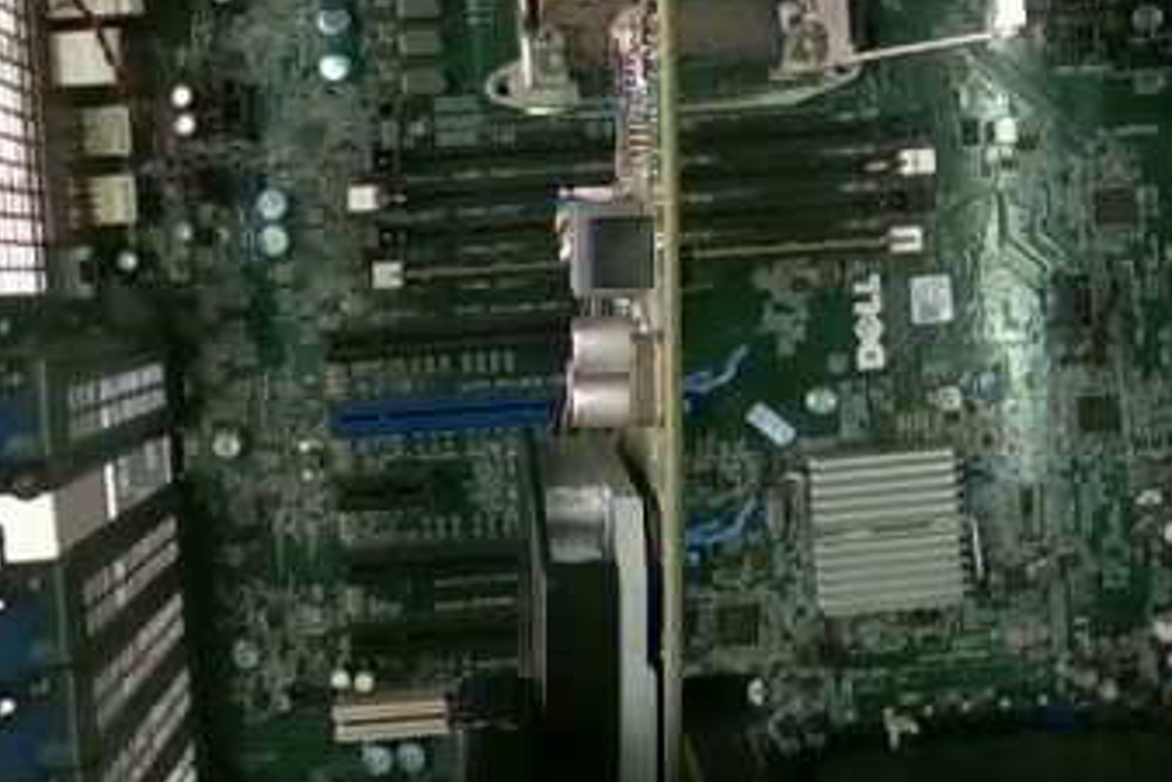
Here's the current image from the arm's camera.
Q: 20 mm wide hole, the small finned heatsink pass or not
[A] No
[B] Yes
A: [A]
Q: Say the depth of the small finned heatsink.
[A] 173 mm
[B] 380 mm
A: [B]
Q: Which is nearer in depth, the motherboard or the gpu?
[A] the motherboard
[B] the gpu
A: [B]
